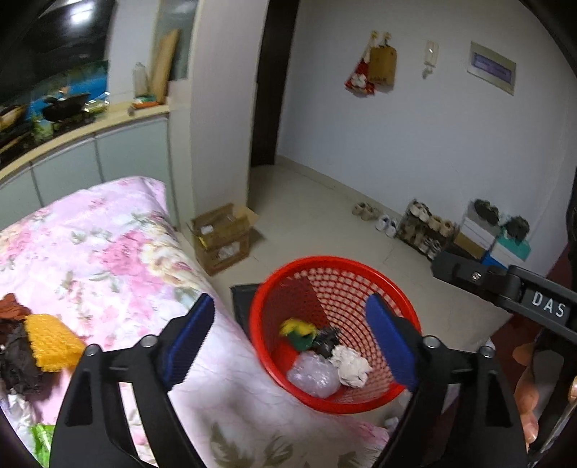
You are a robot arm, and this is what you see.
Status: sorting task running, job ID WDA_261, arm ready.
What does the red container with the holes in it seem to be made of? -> Plastic
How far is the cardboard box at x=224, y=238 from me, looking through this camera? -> about 100.6 cm
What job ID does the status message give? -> WDA_261
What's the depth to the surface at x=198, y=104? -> about 69.9 cm
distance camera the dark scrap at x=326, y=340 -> about 33.9 cm
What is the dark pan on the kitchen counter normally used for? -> Cooking food
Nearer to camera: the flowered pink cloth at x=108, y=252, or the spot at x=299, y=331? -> the flowered pink cloth
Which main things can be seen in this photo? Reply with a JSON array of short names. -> ["red basket", "floral cloth", "brown box", "shoes", "dark pan", "kitchen counter", "black gripper"]
